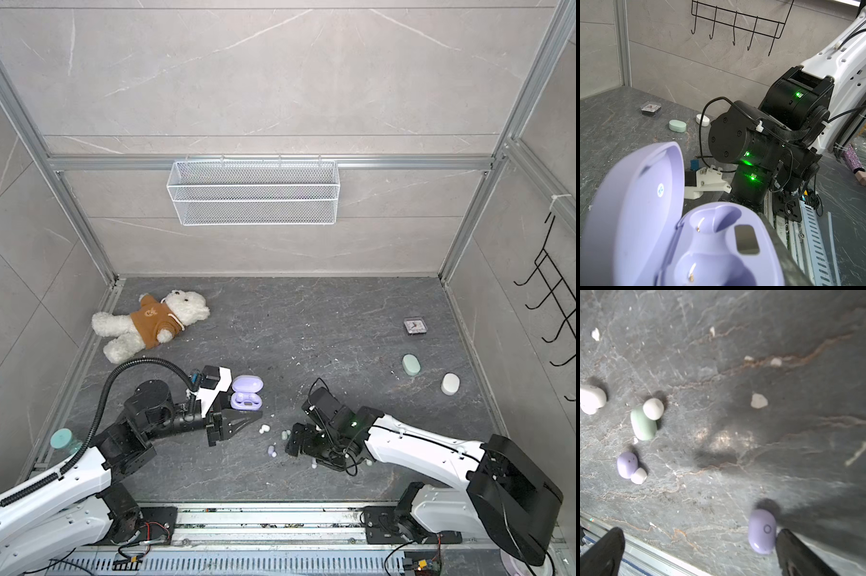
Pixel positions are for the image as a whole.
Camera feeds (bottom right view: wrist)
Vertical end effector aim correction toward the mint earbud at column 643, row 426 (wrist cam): up
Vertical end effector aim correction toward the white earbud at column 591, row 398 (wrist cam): up
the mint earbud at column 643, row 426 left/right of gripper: left
